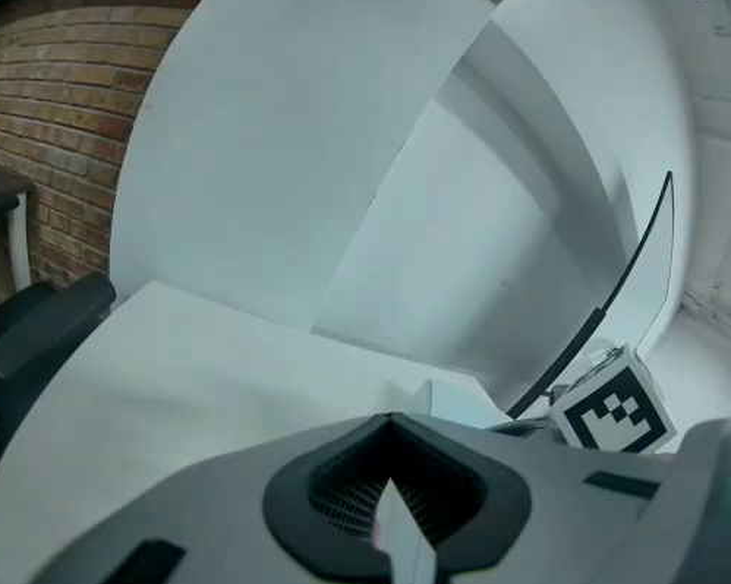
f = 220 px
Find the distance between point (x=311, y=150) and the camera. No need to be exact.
I'd say 11 inches.
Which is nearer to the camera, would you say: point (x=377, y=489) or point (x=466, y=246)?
Should be point (x=377, y=489).
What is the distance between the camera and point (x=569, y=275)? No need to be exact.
It's about 30 inches away.
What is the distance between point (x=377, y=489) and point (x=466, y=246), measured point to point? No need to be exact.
About 25 inches, straight-line.
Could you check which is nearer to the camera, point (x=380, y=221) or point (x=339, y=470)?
That's point (x=339, y=470).
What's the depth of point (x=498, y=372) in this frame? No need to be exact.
It's 37 inches away.
